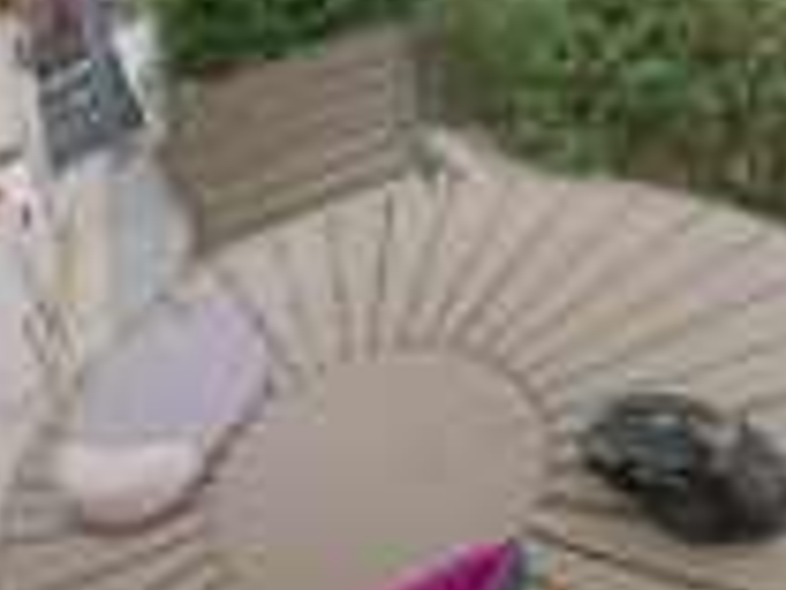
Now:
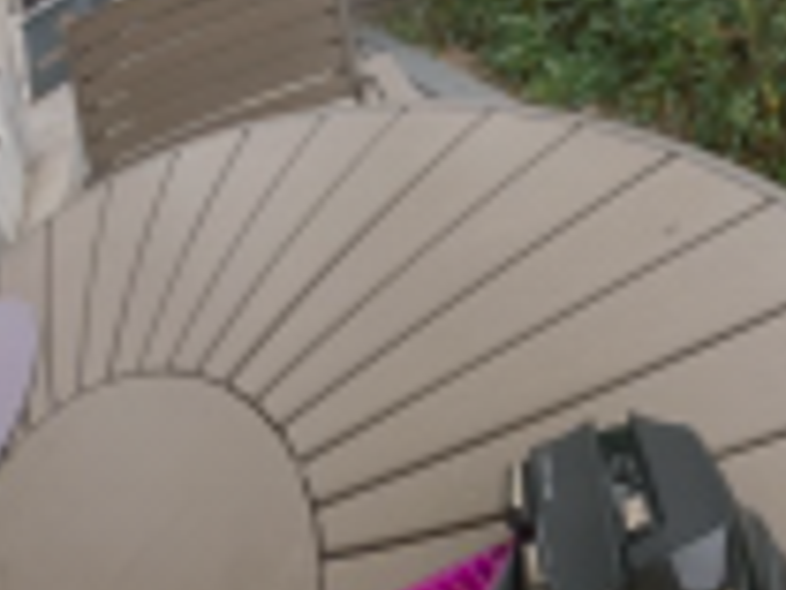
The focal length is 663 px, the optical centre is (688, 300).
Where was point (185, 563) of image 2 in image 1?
[449, 438]
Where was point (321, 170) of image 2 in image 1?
[469, 226]
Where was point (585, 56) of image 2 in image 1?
[596, 130]
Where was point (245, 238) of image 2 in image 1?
[429, 269]
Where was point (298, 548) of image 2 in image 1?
[528, 417]
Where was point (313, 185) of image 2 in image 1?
[468, 236]
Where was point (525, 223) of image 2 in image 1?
[621, 253]
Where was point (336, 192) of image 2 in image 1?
[488, 240]
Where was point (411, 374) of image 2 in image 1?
[575, 333]
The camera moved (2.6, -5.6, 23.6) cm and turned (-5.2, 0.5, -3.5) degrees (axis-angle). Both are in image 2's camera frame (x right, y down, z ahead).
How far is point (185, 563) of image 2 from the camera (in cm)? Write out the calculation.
Match in image 1: (449, 438)
Lens distortion: too large to triangulate
Depth ~ 18.0 cm
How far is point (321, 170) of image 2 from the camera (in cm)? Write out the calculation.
Match in image 1: (469, 226)
Lens distortion: too large to triangulate
Depth ~ 38.4 cm
